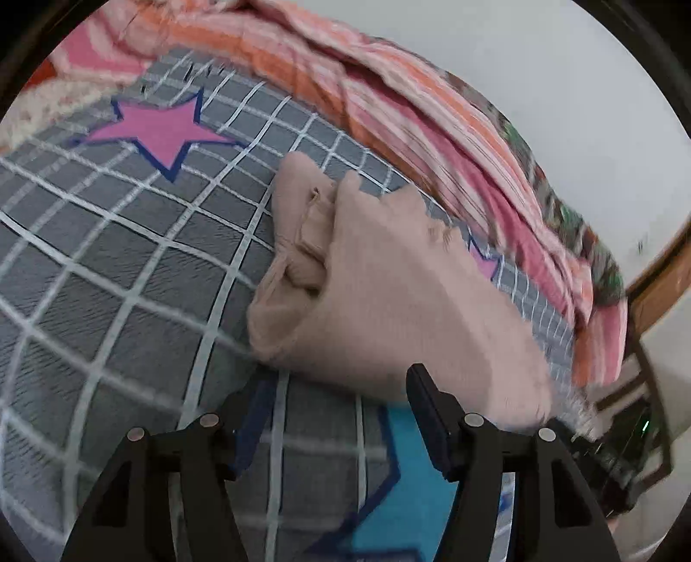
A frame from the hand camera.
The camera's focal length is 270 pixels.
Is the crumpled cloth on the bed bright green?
No, it's a dusty pinkish beige.
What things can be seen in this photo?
There is a crumpled beige cloth on a grey bedspread with stars, striped fabric behind it, a pale wall, and black gripper fingers at the bottom.
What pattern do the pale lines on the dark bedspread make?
The pale lines cross each other to make a grid of squares.
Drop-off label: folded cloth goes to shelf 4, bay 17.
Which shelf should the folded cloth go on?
The folded cloth should go on shelf 4.
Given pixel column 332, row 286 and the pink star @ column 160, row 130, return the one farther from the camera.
the pink star @ column 160, row 130
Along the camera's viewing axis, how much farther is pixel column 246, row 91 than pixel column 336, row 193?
1.6 inches
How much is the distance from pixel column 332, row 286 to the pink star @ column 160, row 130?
9.0 inches
